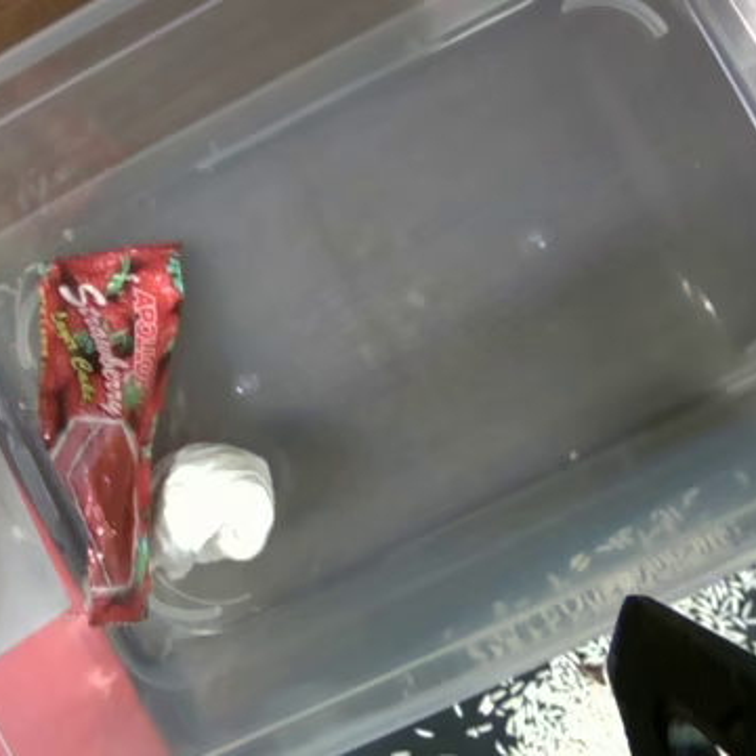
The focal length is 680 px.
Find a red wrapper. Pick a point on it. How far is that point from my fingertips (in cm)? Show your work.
Where the fingertips would meet: at (282, 625), depth: about 9.5 cm
Red wrapper: at (110, 290), depth: about 25.7 cm
Ahead = object depth - fingertip depth = 25.7 - 9.5 = 16.2 cm
Right of the fingertips: about -6.5 cm
Down from the fingertips: about -6.7 cm
Distance = sqrt(ahead^2 + right^2 + down^2) = sqrt(16.2^2 + (-6.5)^2 + (-6.7)^2) = 18.7 cm
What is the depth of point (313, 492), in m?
0.26
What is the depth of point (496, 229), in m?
0.26
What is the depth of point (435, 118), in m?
0.26
